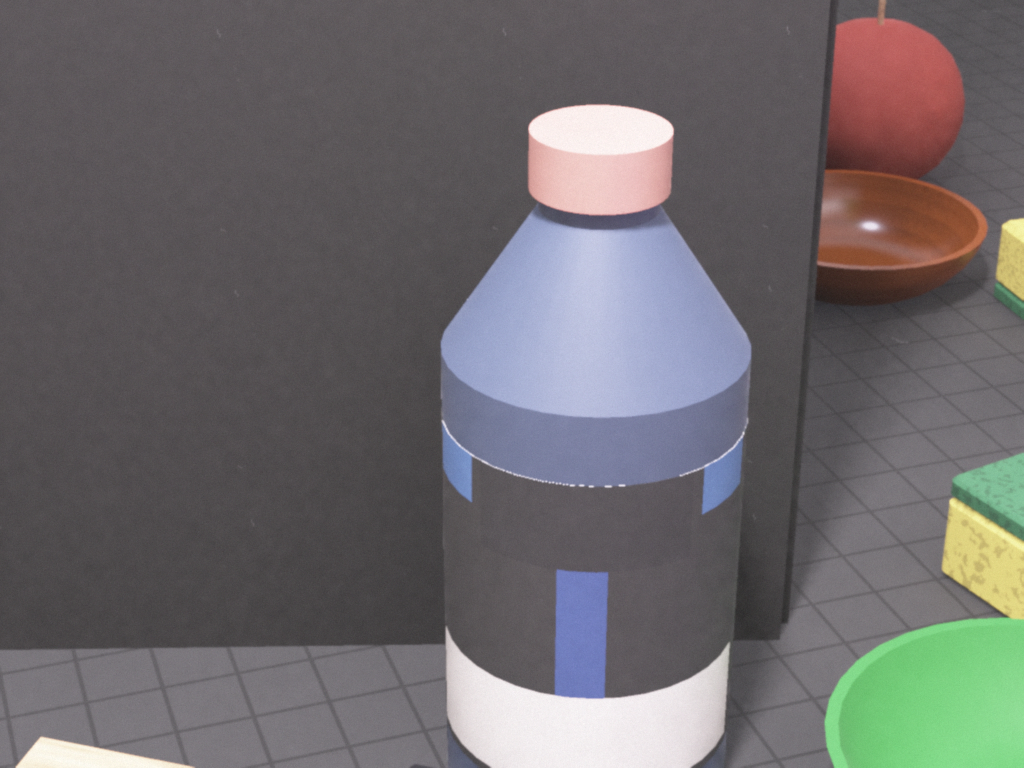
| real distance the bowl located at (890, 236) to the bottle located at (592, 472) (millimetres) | 382 |
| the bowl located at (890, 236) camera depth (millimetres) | 753 |
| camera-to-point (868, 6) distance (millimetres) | 1058 |
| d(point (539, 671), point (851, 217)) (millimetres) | 379 |
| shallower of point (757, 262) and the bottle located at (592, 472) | bottle located at (592, 472) |
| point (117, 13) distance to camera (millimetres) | 440 |
